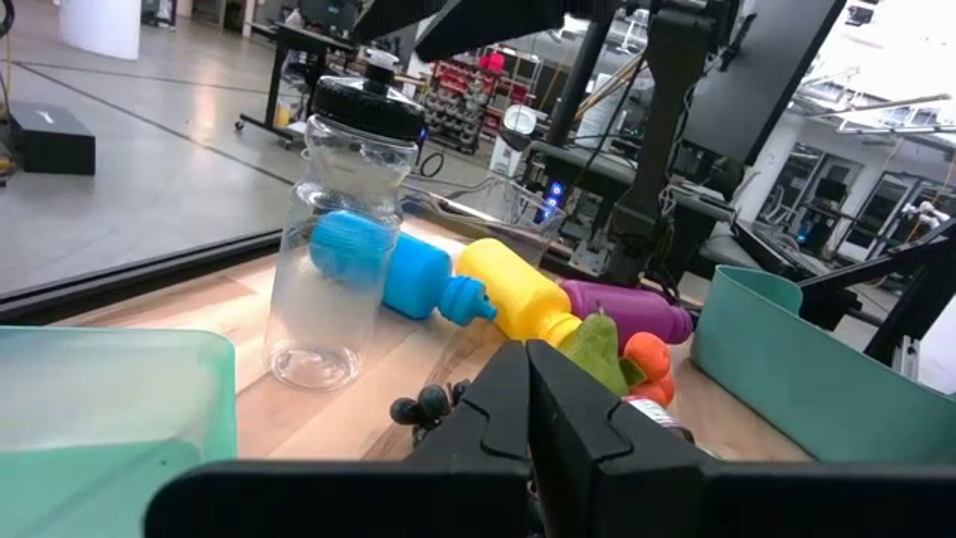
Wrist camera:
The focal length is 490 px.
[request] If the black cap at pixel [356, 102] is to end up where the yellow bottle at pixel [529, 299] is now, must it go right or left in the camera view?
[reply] right
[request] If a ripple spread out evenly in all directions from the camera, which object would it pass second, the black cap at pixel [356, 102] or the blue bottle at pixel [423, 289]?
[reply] the blue bottle
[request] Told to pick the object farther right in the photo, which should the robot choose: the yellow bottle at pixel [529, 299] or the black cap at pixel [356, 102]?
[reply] the yellow bottle
